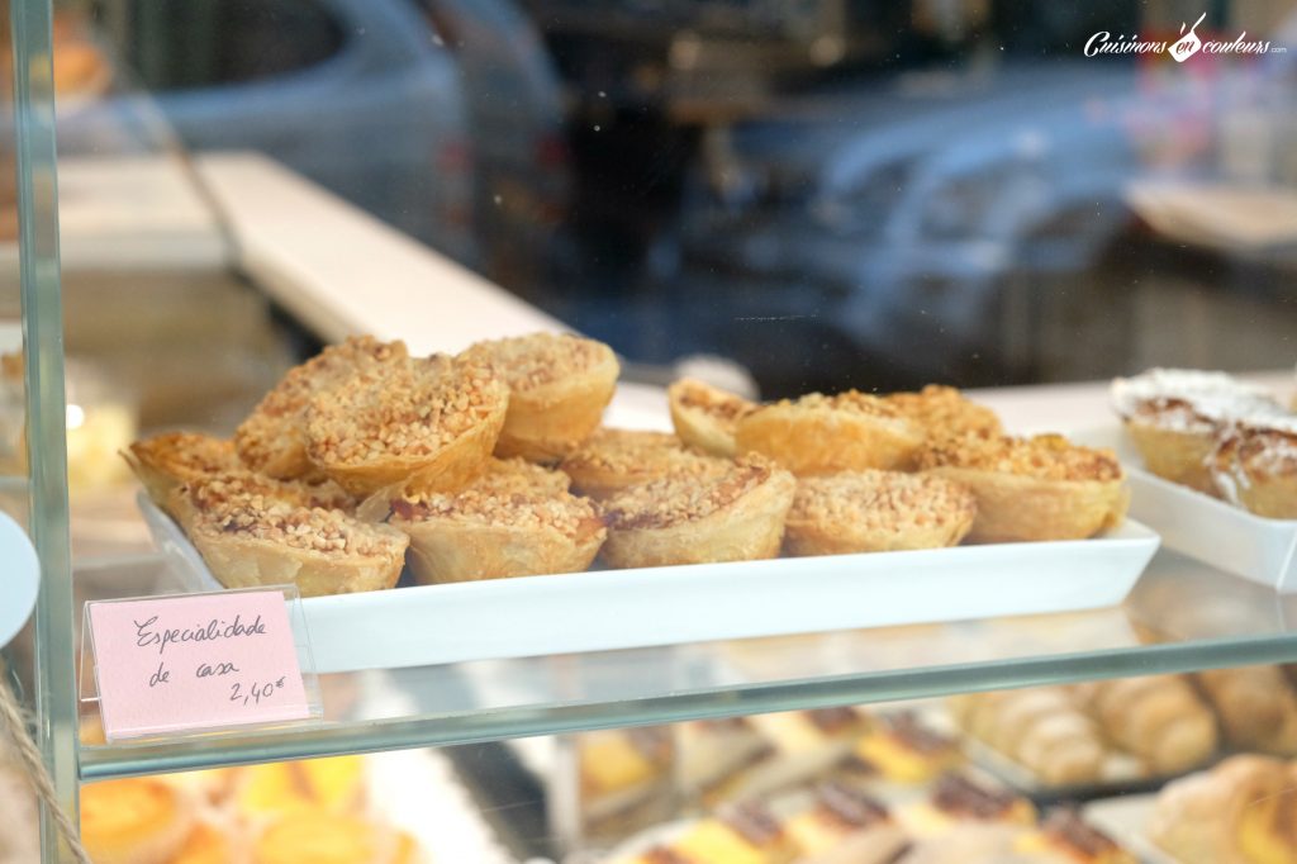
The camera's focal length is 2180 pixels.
Which is the longer object end to end, the coconut-topped pastry at 499,528 or the white plate at 699,602? Format: JSON
Answer: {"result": "white plate"}
Estimate the physical length of the crumble-topped pastry at 1032,487 from the picture. (in centimetres) Format: JSON
Answer: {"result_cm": 8.4}
Please estimate the real-world length of the flaky pastry shell at 408,427, taking its longest visible dimension. (in centimetres) Format: JSON
Answer: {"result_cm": 7.3}
